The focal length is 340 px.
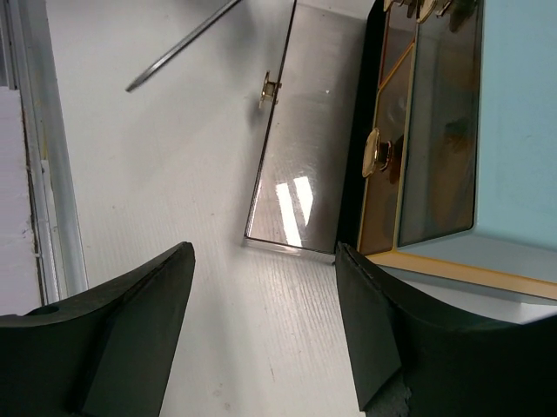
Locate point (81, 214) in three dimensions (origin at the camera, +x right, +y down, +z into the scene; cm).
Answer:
(-20.3, 0.1, 34.8)

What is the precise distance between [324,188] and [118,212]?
22.2 cm

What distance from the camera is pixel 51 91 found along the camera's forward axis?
37.5 cm

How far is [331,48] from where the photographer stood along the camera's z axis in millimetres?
427

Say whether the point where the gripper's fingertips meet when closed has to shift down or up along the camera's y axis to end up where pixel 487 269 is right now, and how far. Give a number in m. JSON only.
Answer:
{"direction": "down", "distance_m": 0.022}

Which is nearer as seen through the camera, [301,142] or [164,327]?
[164,327]

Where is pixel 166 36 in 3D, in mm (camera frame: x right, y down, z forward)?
(-134, -213, 404)

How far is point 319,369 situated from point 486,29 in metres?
0.312

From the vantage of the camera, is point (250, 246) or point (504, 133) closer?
point (504, 133)

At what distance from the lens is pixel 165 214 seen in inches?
14.11

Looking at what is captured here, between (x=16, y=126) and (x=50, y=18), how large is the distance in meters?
0.140

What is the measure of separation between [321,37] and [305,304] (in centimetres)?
32.8

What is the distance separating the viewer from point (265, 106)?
400 millimetres

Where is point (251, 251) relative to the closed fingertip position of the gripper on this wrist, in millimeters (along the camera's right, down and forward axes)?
(-22, 24, 212)

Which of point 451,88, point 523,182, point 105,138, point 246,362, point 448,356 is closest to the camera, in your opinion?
point 448,356

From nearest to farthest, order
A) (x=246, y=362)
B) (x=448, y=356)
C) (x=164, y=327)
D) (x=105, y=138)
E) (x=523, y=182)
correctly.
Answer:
(x=448, y=356) < (x=164, y=327) < (x=523, y=182) < (x=246, y=362) < (x=105, y=138)

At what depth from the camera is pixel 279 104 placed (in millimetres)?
403

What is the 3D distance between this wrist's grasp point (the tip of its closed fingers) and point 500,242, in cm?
11.1

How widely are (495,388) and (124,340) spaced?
3.09 inches

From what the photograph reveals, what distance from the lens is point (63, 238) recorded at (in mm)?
342

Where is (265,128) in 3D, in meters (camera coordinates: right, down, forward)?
(-0.015, -0.099, 0.394)

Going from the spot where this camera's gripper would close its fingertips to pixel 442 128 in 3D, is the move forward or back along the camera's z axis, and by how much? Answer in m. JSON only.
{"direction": "forward", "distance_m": 0.040}

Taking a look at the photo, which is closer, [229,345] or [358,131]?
[229,345]

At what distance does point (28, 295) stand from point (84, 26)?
1.006 feet

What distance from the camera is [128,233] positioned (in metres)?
0.350

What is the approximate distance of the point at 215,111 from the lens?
0.390 meters

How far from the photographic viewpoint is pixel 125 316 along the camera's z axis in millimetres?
84
